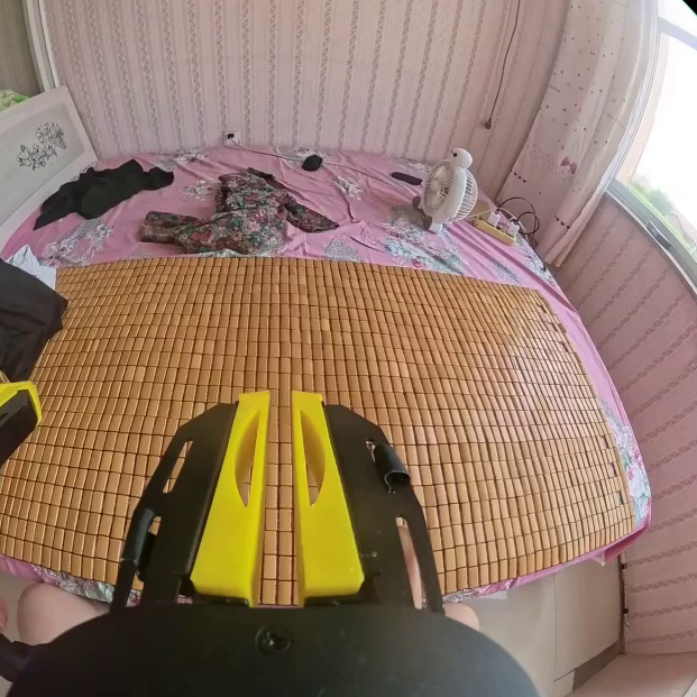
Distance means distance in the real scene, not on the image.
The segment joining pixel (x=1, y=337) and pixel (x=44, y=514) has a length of 0.474 meters.
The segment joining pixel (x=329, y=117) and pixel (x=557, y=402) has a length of 1.635 meters.
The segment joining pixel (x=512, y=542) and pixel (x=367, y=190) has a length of 1.283 meters.
